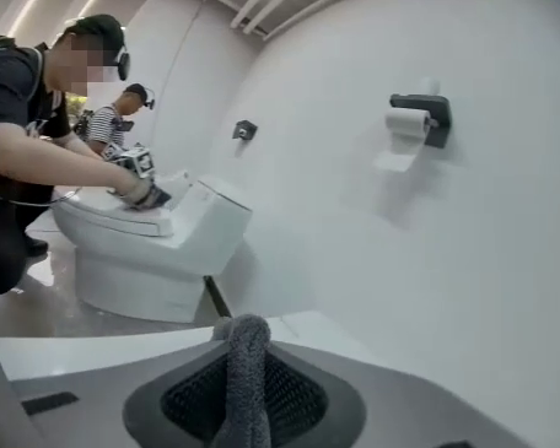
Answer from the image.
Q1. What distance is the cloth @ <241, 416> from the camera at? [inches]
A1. I'd say 2.4 inches.

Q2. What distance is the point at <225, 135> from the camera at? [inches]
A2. I'd say 69.7 inches.

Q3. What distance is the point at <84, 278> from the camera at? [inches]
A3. I'd say 18.1 inches.

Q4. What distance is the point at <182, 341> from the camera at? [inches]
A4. I'd say 6.3 inches.

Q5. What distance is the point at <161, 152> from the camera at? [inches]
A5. I'd say 70.4 inches.

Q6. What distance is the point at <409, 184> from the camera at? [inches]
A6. I'd say 18.8 inches.

